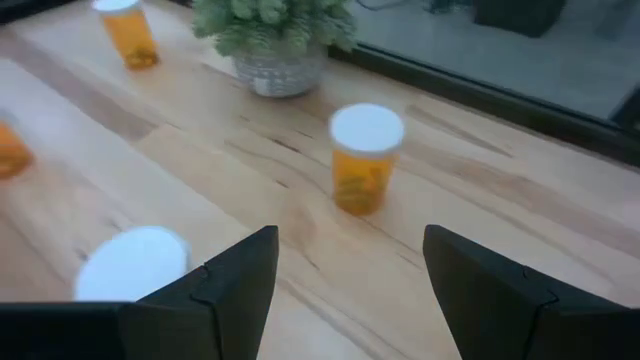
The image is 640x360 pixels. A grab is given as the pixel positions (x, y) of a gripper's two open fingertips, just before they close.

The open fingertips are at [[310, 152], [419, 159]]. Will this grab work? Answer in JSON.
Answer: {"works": true}

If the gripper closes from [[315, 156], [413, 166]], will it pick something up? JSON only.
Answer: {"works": true}

